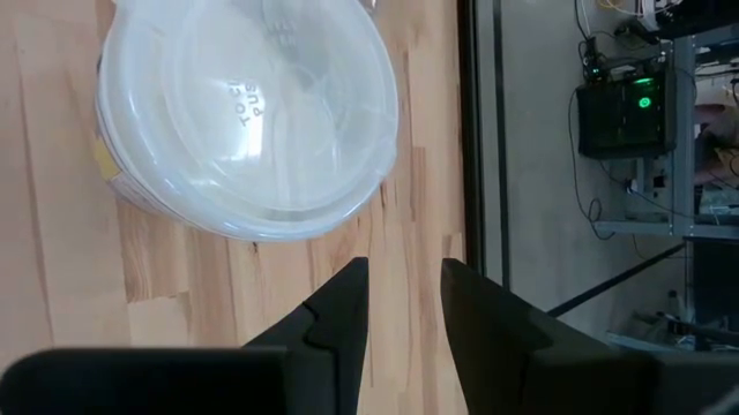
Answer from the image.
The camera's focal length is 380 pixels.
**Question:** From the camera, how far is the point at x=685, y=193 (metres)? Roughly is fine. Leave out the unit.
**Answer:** 2.4

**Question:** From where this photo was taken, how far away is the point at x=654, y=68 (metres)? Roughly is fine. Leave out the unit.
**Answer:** 2.4

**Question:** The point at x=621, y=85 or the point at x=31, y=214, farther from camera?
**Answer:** point at x=621, y=85

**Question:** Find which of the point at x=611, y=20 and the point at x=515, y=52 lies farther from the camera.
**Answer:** point at x=611, y=20

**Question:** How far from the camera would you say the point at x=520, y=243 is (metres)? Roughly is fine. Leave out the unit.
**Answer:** 2.2

